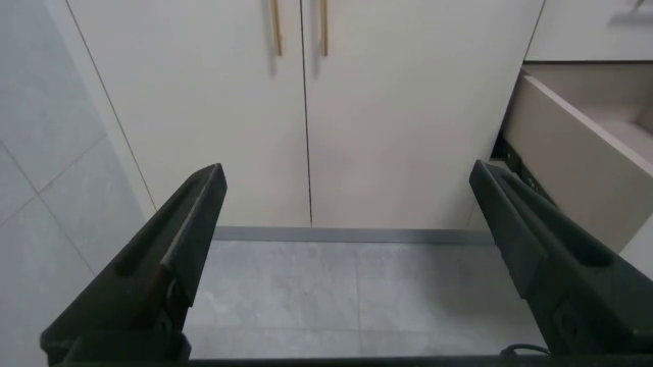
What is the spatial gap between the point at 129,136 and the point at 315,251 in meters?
0.548

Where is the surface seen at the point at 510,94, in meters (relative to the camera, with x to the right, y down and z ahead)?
(0.368, -0.185, 0.656)

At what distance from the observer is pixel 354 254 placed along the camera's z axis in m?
0.949

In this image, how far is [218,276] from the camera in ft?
2.914

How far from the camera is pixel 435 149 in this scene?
736 mm

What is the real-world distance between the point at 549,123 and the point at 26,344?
951 millimetres

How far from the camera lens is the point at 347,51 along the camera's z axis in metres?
0.607

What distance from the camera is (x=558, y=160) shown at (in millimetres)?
555

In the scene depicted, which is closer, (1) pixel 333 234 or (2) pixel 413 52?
(2) pixel 413 52

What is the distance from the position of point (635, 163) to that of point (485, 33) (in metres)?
0.319

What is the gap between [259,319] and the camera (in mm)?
798

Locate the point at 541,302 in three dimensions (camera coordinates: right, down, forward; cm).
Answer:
(5.8, 3.1, 8.8)

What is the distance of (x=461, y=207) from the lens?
0.838m

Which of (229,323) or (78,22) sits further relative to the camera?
(229,323)

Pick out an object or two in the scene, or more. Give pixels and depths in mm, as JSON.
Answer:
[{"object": "grey floor", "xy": [337, 296], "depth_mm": 850}]

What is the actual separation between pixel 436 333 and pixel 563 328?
795mm

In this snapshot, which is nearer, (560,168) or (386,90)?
(560,168)

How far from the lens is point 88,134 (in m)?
0.655
